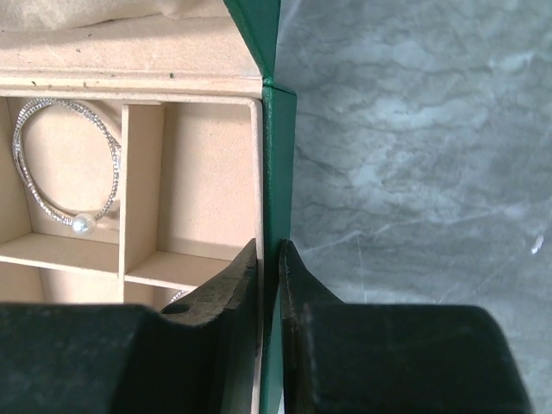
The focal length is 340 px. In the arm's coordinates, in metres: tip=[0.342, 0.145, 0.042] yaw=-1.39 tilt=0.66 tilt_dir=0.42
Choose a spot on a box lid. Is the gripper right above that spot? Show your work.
Box lid: pixel (217, 51)
Spot straight below the gripper: (283, 227)
Offset right in the picture ≈ -0.027 m
Offset up in the picture ≈ 0.085 m
Picture right, in the arm's axes = (cos(yaw), sin(yaw)) = (cos(-1.39), sin(-1.39)) = (0.180, -0.984)
Picture up, in the arm's axes = (-sin(yaw), cos(yaw)) = (0.984, 0.180)
Move = offset right × picture right + offset up × picture up = -0.027 × (0.180, -0.984) + 0.085 × (0.984, 0.180) = (0.079, 0.042) m
Goal = tip + move = (0.342, 0.145) + (0.079, 0.042) = (0.421, 0.187) m
Length of the move = √(0.079² + 0.042²) = 0.089 m
Lined up (within 0.02 m)? 0.089 ≥ 0.02, so no
